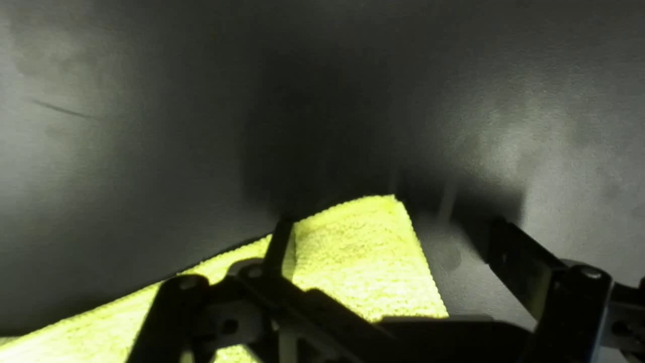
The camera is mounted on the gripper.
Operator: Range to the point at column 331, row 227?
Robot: 15.1 cm
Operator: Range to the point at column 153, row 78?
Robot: 14.0 cm
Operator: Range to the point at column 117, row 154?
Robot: 14.8 cm
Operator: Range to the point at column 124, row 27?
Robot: 13.5 cm
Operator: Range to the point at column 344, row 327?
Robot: 8.5 cm
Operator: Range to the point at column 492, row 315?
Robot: 16.9 cm
